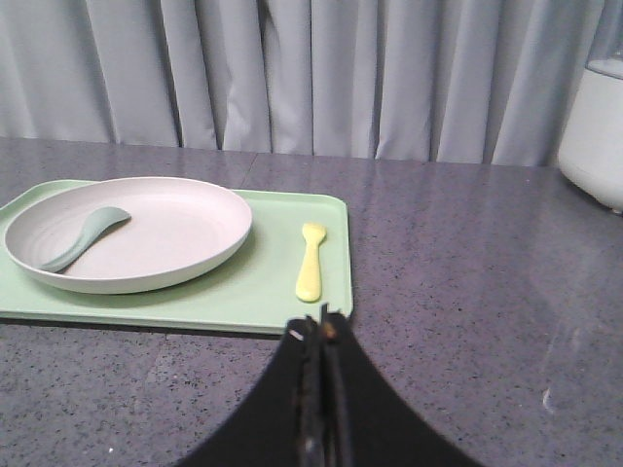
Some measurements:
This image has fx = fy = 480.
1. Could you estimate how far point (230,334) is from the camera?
37.0 cm.
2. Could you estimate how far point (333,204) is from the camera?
58.6 cm.
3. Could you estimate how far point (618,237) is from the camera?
55.5 cm.
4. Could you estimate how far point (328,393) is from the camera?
8.5 cm.
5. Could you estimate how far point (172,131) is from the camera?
79.5 cm.
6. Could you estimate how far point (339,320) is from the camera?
11.0 cm.
